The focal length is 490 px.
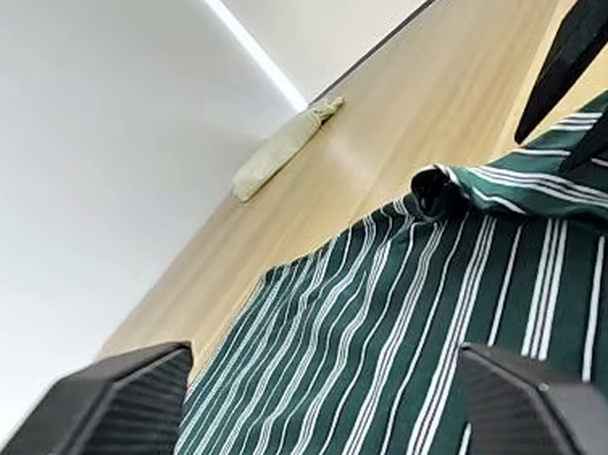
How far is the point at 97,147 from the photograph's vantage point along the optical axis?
0.815 metres

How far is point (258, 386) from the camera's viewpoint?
0.337 meters

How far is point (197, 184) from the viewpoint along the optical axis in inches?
35.19

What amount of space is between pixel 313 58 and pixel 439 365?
3.009ft

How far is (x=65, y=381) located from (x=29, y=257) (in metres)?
0.722

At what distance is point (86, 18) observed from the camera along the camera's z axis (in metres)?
0.876

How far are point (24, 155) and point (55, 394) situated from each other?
78.5 centimetres

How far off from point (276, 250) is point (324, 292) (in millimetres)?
201

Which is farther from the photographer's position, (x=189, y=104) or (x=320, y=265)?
(x=189, y=104)

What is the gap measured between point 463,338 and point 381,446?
0.198 feet

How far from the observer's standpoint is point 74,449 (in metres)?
0.058

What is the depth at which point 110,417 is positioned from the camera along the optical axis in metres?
0.066

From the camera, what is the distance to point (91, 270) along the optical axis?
74.6 cm

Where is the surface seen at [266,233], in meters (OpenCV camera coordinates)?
(-0.047, 0.008, 0.628)

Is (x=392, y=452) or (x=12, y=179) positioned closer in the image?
(x=392, y=452)

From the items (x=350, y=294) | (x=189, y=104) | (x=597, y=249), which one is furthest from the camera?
(x=189, y=104)

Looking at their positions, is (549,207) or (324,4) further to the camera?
(324,4)

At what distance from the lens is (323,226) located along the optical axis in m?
0.494

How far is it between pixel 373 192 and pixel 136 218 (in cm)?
48.9

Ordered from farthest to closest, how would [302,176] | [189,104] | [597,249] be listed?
[189,104] → [302,176] → [597,249]

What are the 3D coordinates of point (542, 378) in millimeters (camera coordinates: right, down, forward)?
(36, 23, 70)

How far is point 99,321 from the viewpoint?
2.397 ft

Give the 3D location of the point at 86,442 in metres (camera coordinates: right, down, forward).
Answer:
(-0.028, 0.027, 0.060)
